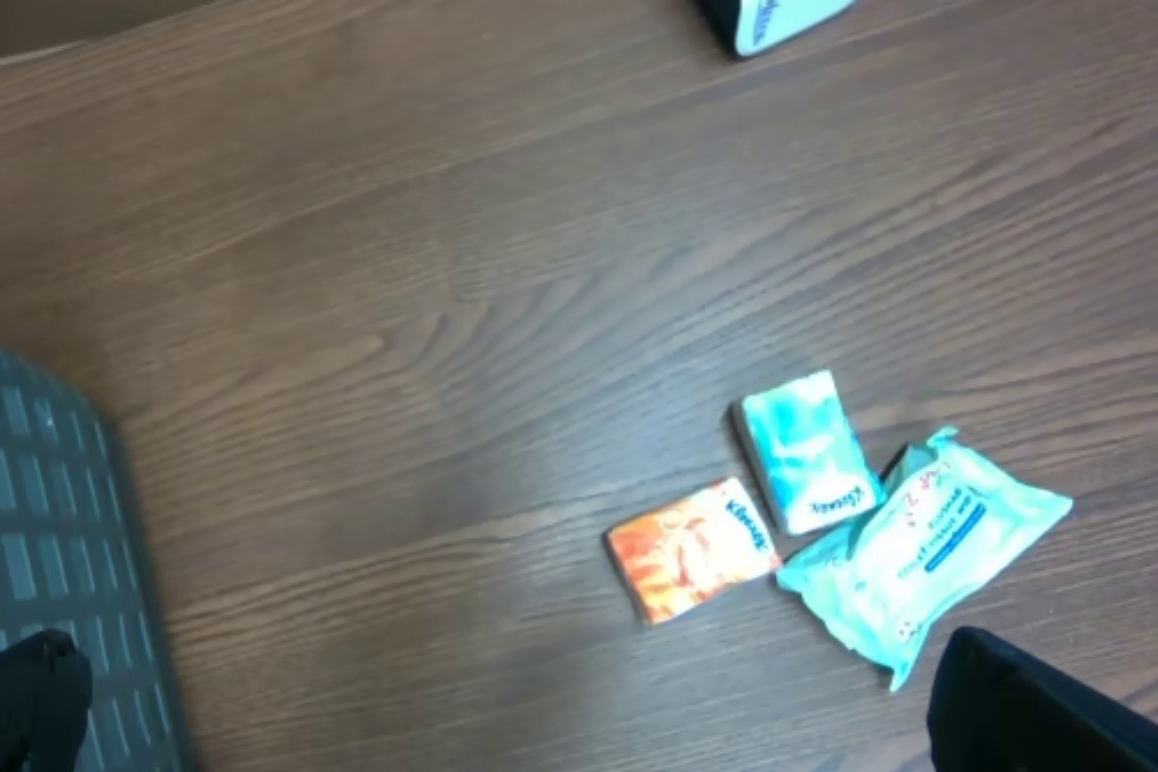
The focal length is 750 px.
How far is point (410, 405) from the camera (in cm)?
43.4
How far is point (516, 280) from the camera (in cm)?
44.0
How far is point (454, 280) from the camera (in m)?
0.444
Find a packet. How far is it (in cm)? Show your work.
Pixel: (895, 567)
Endpoints: (833, 635), (995, 466)
Span in pixels = sqrt((995 - 833)**2 + (635 - 466)**2) = 234 px
True span ~ 11.9 cm
Depth = focal length * true span / span in pixels = 750 * 11.9 / 234 = 38.1 cm
